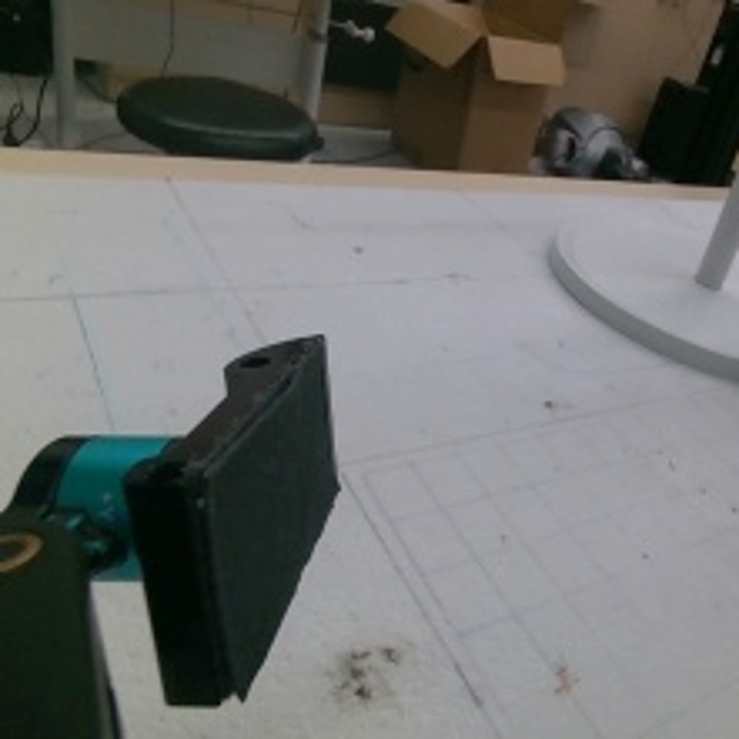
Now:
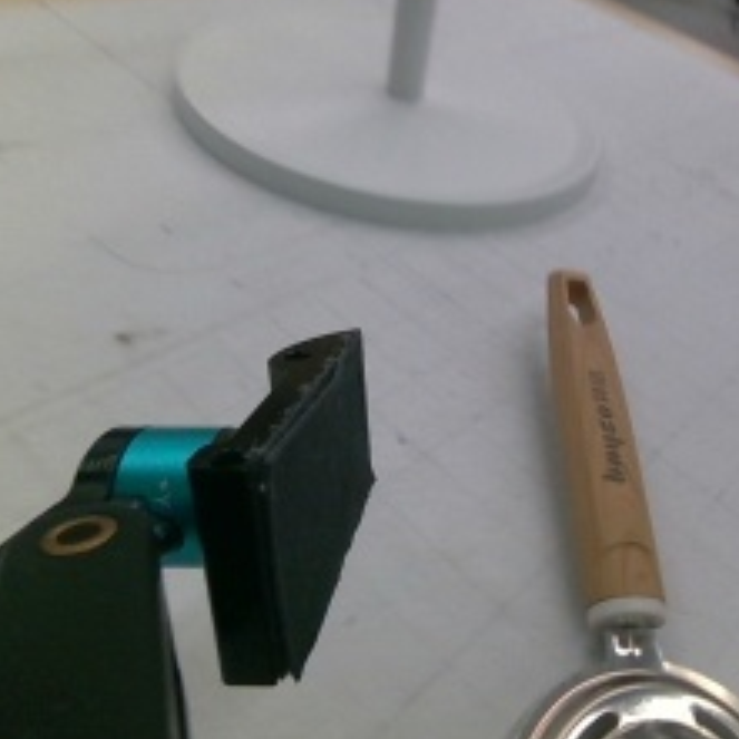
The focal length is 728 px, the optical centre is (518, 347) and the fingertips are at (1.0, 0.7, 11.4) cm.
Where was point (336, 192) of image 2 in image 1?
[672, 341]
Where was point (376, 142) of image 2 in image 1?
[692, 312]
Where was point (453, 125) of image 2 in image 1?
out of view
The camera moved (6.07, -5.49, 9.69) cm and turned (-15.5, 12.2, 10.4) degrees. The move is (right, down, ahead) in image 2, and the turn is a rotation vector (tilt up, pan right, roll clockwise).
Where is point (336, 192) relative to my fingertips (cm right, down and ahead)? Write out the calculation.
Same point in image 1: (672, 341)
Lens distortion: small
Corrected for the turn = (672, 341) rotated by (15.5, -12.2, -10.4) degrees = (496, 127)
Disparity in x = 496 - 336 = 160 px
Pixels from centre = 496 - 518 = -22 px
Depth = (focal length · move right - pixels from centre · move ahead) / disparity = (728 · 6.07 - (-22) · 9.69) / 160 = (4418.96 - (-213.18)) / 160 = 4632.14 / 160 = 29.0 cm
Right of the camera = (x - centre x) · depth / focal length = (336 - 518) · 29.0 / 728 = -7.2 cm
Down from the camera = (y - centre y) · depth / focal length = (192 - 347) · 29.0 / 728 = -6.2 cm
From the fingertips = (right, down, depth) - fingertips = (-7.2, -6.2, 29.0) - (1.0, 0.7, 11.4) = (-8.2, -6.9, 17.6) cm
Between the fingers? no
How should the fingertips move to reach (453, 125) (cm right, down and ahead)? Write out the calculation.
Same point in image 1: out of view, so can't triangulate
Depth ≈ 35.1 cm
Right of the camera = (x - centre x) · depth / focal length = (453 - 518) · 35.1 / 728 = -3.1 cm
Down from the camera = (y - centre y) · depth / focal length = (125 - 347) · 35.1 / 728 = -10.7 cm
From the fingertips = (right, down, depth) - fingertips = (-3.1, -10.7, 35.1) - (1.0, 0.7, 11.4) = (-4.1, -11.4, 23.7) cm
Between the fingers? no
